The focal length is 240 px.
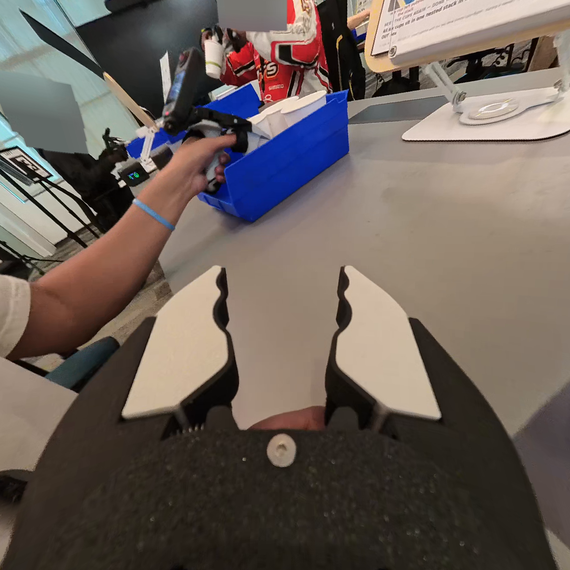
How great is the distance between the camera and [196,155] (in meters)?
0.388

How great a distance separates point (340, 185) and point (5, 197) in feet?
17.373

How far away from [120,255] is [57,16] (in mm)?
5270

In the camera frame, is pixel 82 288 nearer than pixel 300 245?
No

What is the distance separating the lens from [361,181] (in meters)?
0.395

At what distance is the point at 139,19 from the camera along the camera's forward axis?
2755 millimetres

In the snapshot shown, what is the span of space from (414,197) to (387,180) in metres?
0.072

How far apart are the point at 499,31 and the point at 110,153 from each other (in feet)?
8.022

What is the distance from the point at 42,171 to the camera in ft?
7.228

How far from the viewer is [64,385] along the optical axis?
371 millimetres

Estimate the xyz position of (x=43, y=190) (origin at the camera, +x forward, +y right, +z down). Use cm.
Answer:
(370.4, -373.6, -146.0)

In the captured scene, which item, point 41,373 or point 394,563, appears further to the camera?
point 41,373

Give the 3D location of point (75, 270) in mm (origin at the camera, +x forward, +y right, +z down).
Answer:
(351, -307, -22)

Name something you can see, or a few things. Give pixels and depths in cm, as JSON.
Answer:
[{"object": "cups", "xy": [305, 108], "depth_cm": 42.2}, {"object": "white stand", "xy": [493, 117], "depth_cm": 36.5}, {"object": "grey table", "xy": [401, 215], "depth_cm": 29.8}, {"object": "bin", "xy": [286, 172], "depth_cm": 42.4}]

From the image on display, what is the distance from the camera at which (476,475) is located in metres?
0.049

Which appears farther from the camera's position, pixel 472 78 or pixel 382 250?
pixel 472 78

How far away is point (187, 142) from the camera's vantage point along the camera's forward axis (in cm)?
40.5

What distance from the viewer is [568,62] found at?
0.287 metres
